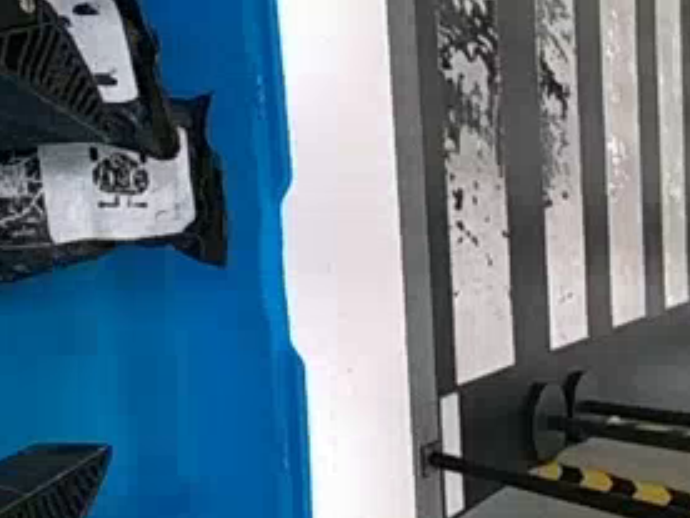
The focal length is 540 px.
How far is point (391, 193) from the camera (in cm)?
43.3
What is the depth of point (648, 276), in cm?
322.1
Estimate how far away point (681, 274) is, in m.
3.675
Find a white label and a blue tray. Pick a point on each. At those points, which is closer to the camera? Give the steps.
White label: pixel (118, 193), depth ≈ 24.0 cm
Blue tray: pixel (126, 351), depth ≈ 28.9 cm
Comparison: 24.0 < 28.9
Closer: white label
